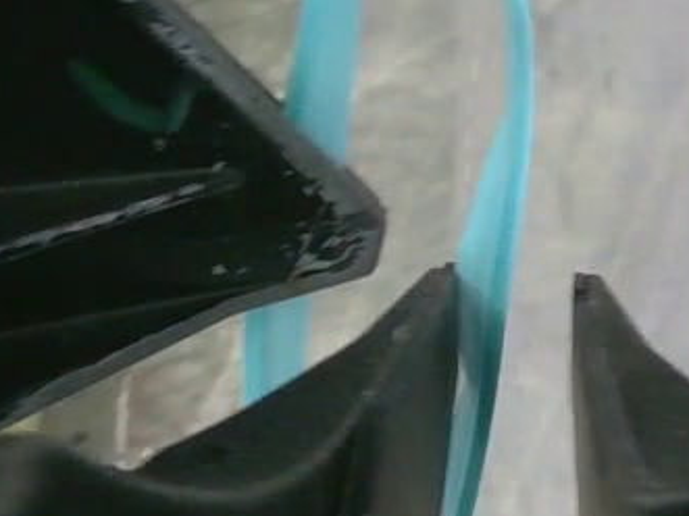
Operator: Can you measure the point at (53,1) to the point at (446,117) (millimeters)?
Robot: 220mm
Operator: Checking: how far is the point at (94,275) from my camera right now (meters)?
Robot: 0.129m
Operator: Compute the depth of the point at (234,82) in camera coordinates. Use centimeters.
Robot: 12.4cm
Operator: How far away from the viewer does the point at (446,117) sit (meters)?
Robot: 0.313m
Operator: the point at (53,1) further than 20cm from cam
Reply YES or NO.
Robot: NO
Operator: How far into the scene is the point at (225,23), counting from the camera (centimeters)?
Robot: 31.9cm
